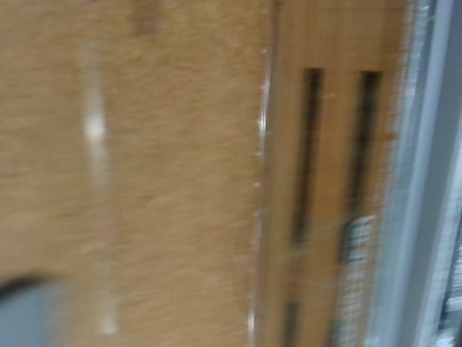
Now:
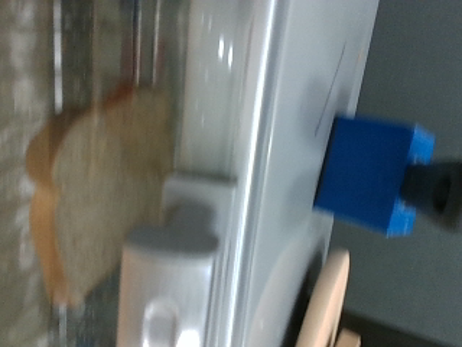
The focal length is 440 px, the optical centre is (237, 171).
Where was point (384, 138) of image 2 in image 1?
out of view
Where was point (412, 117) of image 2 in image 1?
out of view
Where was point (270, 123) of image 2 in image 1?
out of view
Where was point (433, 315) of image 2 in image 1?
out of view
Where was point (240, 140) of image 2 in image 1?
out of view
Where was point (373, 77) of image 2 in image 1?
out of view
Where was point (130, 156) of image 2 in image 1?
out of view
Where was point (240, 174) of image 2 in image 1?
out of view
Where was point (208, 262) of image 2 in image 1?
moved
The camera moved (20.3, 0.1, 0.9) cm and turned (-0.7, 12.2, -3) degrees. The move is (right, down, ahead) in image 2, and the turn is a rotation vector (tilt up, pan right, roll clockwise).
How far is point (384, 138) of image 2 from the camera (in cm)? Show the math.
Same point in image 1: out of view, so can't triangulate
Depth ≈ 21.1 cm
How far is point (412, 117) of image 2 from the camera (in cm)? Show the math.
Same point in image 1: out of view, so can't triangulate
Depth ≈ 42.9 cm
